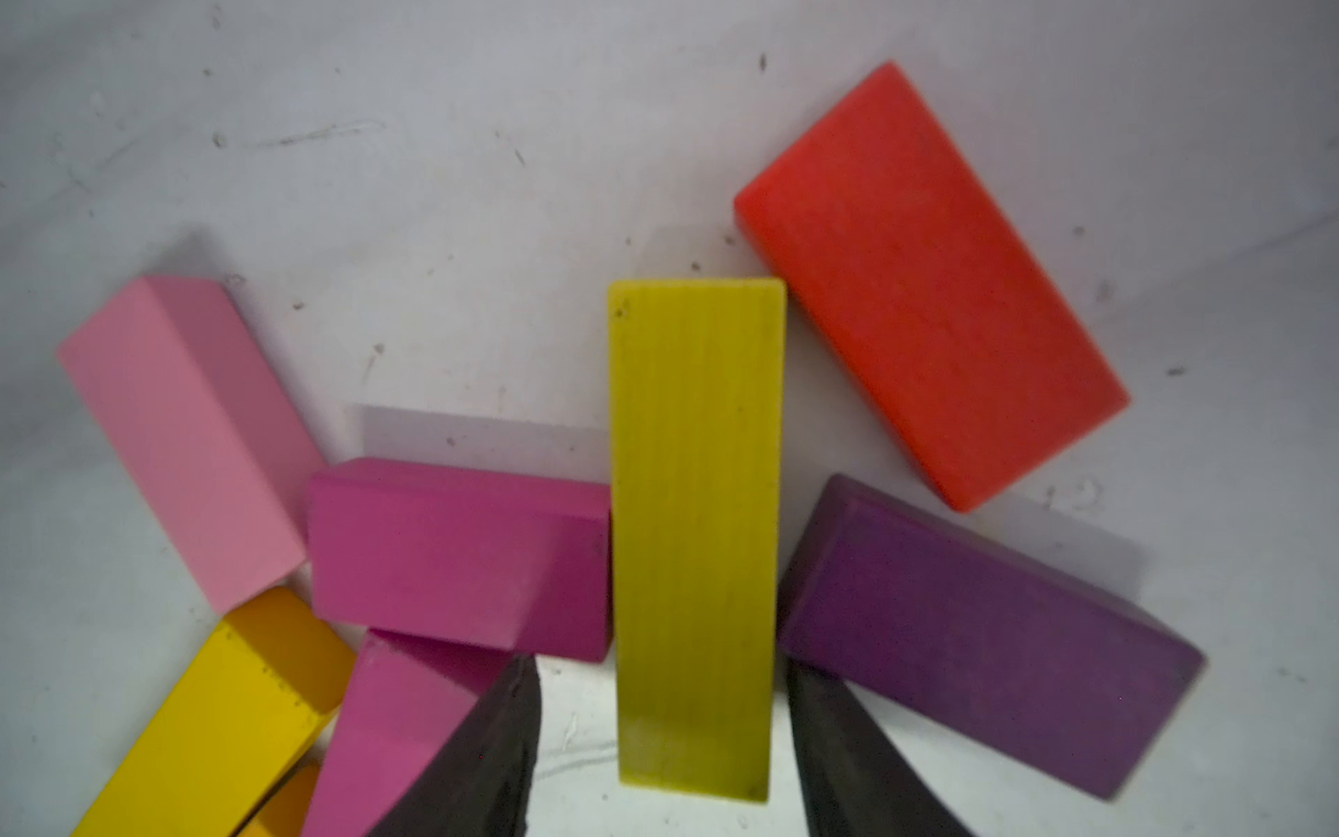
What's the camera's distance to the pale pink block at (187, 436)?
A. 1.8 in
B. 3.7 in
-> B. 3.7 in
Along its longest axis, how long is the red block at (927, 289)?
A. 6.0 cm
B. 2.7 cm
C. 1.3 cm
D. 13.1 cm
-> A. 6.0 cm
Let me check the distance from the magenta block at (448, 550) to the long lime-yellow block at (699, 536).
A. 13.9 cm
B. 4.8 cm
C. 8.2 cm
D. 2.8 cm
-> B. 4.8 cm
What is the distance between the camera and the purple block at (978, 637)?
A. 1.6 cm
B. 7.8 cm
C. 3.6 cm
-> B. 7.8 cm
